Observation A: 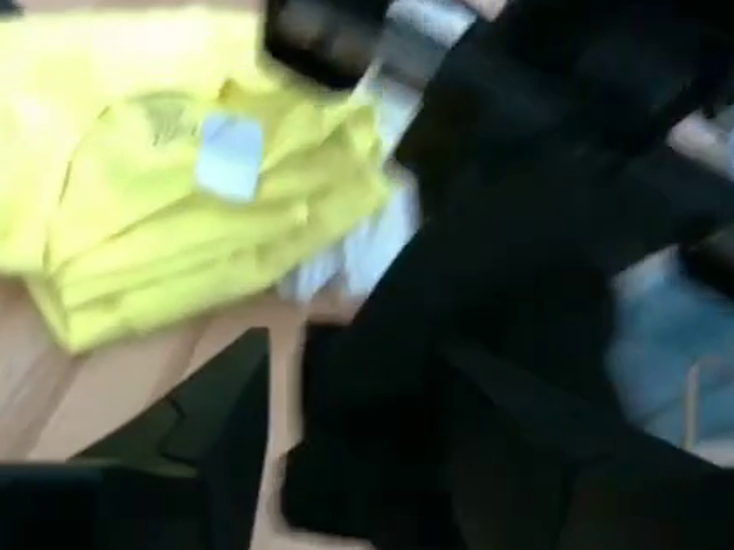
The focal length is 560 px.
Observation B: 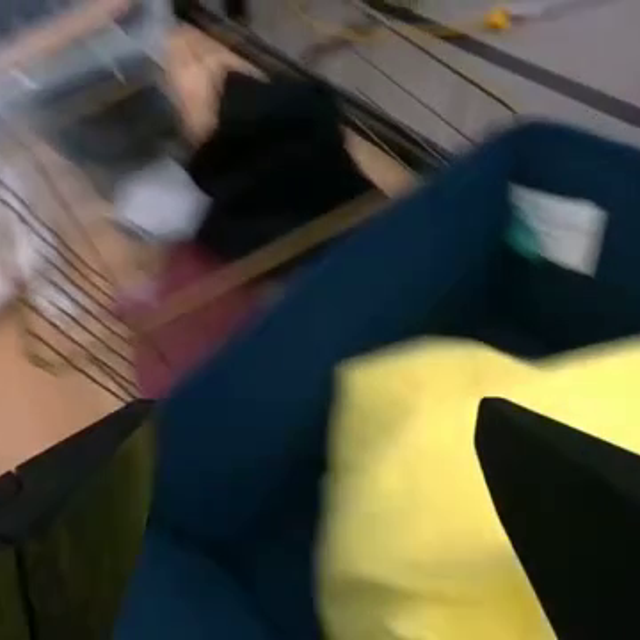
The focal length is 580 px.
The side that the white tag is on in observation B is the right.
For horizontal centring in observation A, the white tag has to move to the right.
